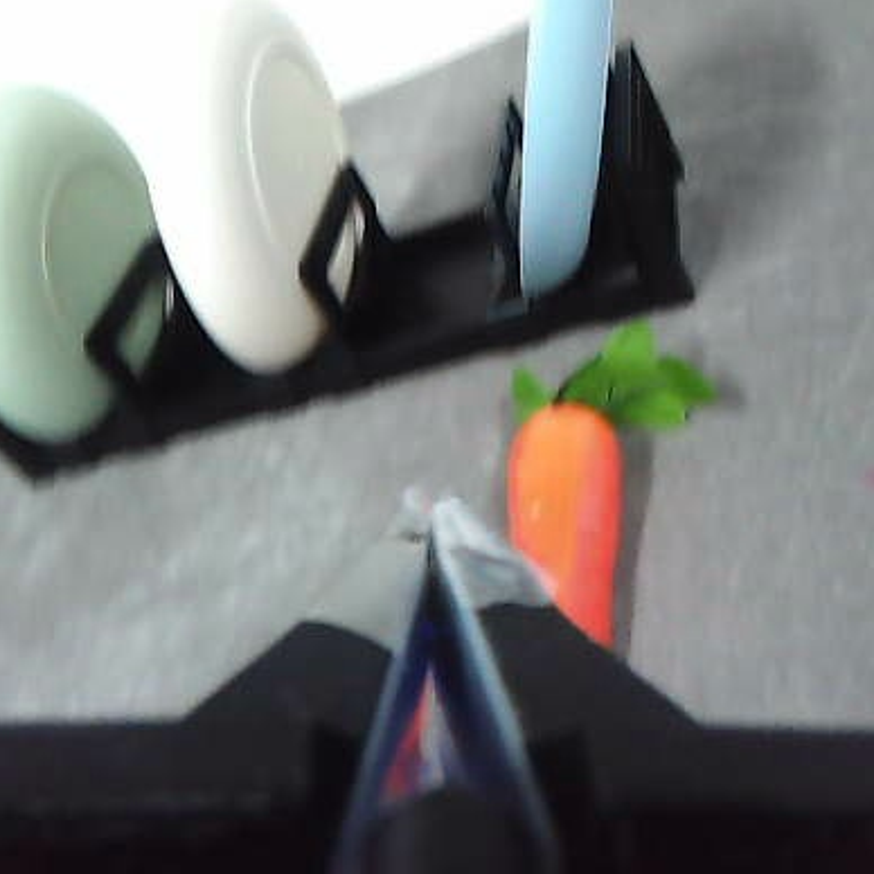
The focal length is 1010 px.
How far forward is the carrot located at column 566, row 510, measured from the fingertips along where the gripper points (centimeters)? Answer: 18.6 cm
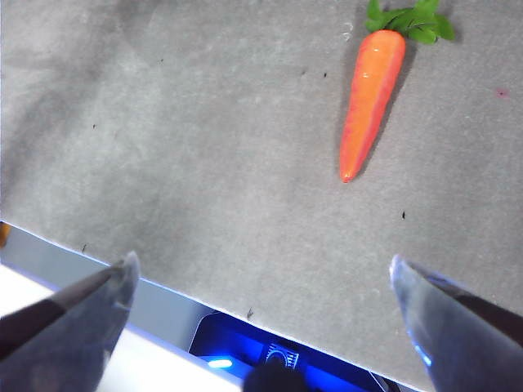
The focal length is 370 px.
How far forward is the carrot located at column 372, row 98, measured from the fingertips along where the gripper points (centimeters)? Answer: 21.6 cm
